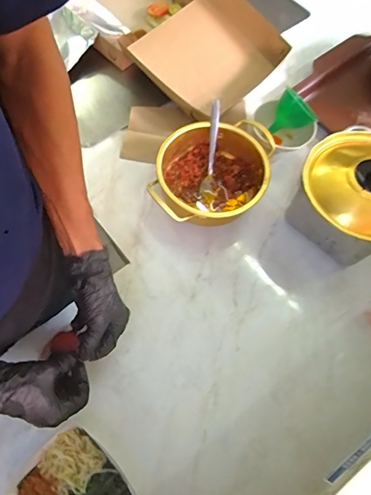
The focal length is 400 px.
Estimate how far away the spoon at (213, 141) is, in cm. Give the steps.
Edge pixels: (213, 101), (207, 193)
Real span across the view: about 15.4 cm
Apparent span = sqrt((213 - 207)^2 + (193 - 101)^2) = 92 px
Distance = focal length * real span / apparent span = 400 * 15.4 / 92 = 67.0 cm
